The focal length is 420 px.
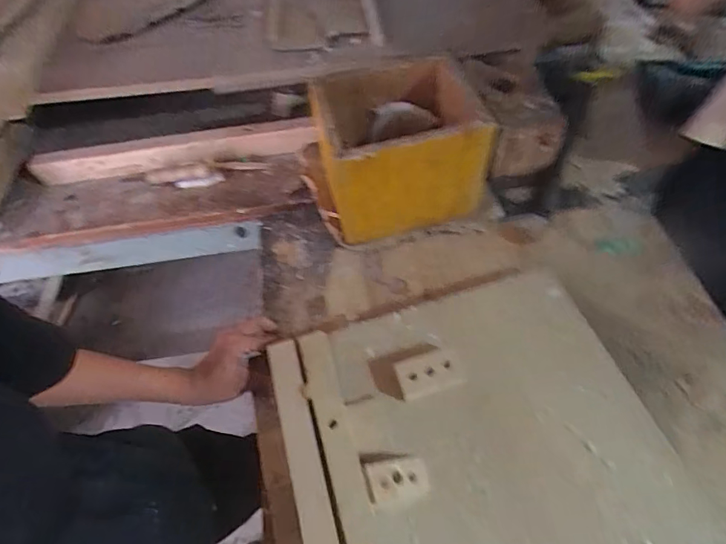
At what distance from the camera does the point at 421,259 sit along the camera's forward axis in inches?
24.23

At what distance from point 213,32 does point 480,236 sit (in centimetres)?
63.4

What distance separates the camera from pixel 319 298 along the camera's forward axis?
59.1cm

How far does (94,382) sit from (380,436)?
301 millimetres

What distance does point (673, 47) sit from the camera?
0.908 metres

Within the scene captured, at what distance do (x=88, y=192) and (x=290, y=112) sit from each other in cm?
41.2

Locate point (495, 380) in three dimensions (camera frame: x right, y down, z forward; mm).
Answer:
(148, 121, 464)

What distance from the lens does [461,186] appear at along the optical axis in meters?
0.561

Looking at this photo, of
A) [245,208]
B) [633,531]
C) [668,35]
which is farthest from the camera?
[668,35]

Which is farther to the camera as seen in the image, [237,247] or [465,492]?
[237,247]

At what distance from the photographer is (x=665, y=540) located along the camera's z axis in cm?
39.3

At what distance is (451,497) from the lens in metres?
0.417

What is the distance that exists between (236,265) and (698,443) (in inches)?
54.85

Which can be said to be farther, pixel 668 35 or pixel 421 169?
pixel 668 35

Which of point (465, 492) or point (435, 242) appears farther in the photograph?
point (435, 242)

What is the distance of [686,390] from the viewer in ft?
1.635

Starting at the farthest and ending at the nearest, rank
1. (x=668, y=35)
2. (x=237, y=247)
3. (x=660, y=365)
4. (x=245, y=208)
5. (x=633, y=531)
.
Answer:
(x=668, y=35) > (x=237, y=247) > (x=245, y=208) > (x=660, y=365) > (x=633, y=531)

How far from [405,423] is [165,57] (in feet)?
2.447

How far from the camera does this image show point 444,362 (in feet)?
1.546

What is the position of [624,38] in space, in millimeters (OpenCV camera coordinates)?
(561, -501, 891)

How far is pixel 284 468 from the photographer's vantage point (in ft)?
1.419

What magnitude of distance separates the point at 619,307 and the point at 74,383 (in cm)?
64.7

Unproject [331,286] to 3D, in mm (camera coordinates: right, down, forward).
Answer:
(-46, 22, 604)
